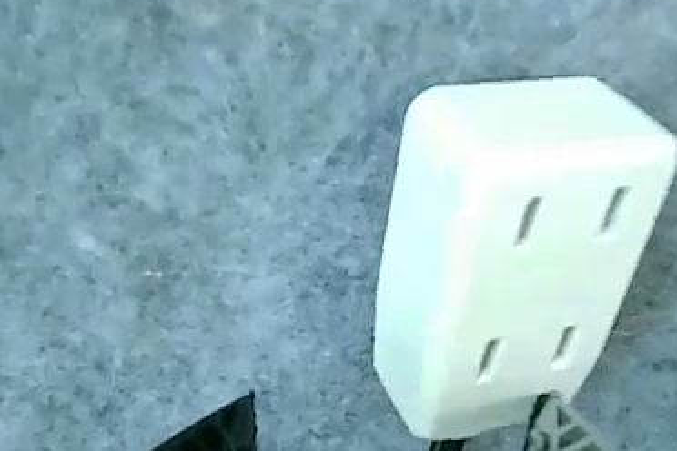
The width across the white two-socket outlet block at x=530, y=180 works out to 3.2 cm.
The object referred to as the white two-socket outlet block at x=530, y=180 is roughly 5.0 cm long.
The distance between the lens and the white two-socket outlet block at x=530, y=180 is 9.4 cm.
